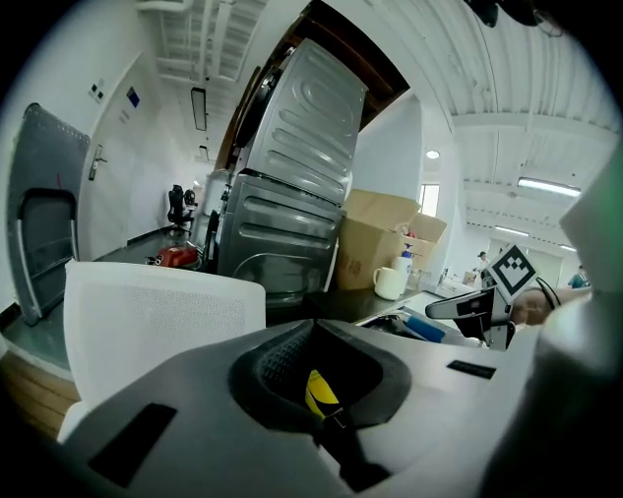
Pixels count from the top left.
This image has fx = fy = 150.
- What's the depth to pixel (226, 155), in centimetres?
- Around 165.1 cm
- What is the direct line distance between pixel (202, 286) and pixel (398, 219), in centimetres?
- Around 75.2 cm
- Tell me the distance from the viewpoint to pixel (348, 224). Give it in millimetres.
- Around 780 mm
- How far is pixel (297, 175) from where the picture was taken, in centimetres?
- Around 54.8 cm
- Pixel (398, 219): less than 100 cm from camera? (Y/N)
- Y
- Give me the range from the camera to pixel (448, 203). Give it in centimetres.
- Around 148.1 cm
